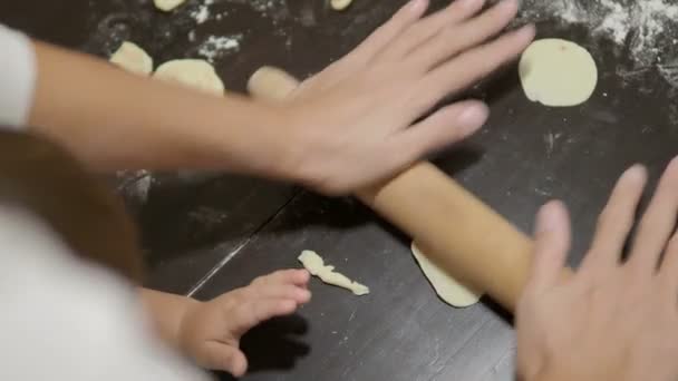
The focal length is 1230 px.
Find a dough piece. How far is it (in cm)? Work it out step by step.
Location: (558, 72)
Endpoints: (520, 62), (597, 82)
Apparent size = √((597 − 520)² + (82 − 62)²) = 80 px
Actual size ≈ 6.4 cm
Depth = focal length × actual size / apparent size = 1230 × 6.4 / 80 = 98.4 cm
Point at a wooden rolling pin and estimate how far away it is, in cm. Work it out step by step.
Location: (438, 216)
Endpoints: (255, 74), (523, 283)
Apparent size = √((523 − 255)² + (283 − 74)²) = 340 px
Actual size ≈ 25.2 cm
Depth = focal length × actual size / apparent size = 1230 × 25.2 / 340 = 91.2 cm
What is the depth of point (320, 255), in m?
0.977
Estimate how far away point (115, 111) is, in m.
0.877
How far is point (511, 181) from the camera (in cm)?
97.4
